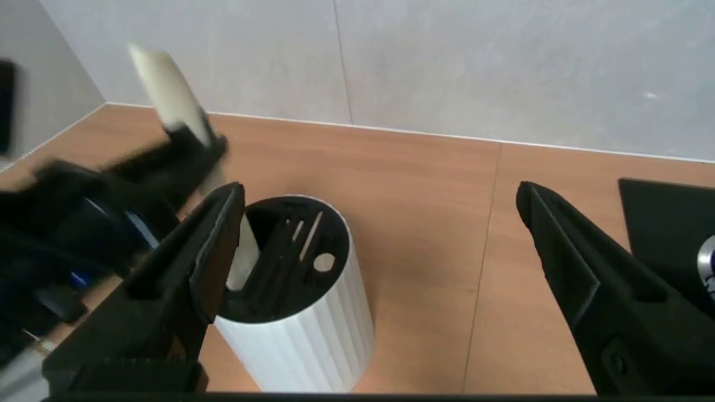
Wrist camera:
When the surface at column 578, row 188 and the white ribbed cylindrical holder at column 307, row 324 are compared by distance to the camera, the closer is the white ribbed cylindrical holder at column 307, row 324.
From the viewpoint of this photo, the surface at column 623, row 101 is 56 cm away.
Seen from the camera, the surface at column 291, row 227 lies at a depth of 35 cm.
Measured from the camera, the surface at column 627, row 56 is 52 cm away.
The straight-line distance between the white ribbed cylindrical holder at column 307, row 324 and the surface at column 106, row 91 is 104 cm.
Judging by eye, the surface at column 440, row 333 is 47 cm from the camera.
